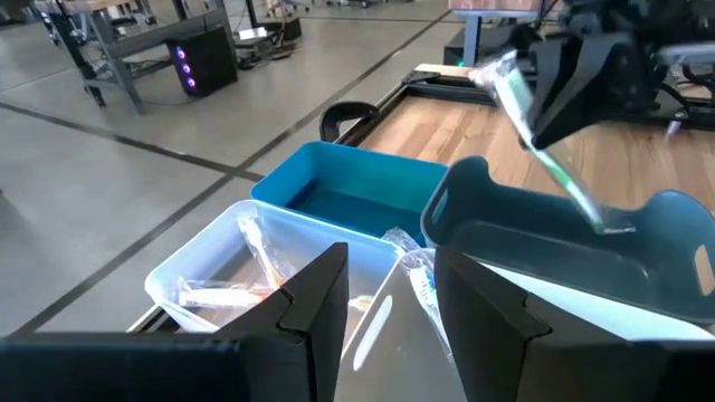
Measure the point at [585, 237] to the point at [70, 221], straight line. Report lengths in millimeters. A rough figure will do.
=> 2509 mm
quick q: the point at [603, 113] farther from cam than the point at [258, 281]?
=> nope
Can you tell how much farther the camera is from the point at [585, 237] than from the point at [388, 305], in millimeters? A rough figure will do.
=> 94 mm
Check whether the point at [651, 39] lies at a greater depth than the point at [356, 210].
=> nope
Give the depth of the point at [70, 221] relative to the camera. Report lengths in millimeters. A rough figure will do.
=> 2032 mm
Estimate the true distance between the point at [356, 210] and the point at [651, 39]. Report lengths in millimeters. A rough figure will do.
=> 310 mm
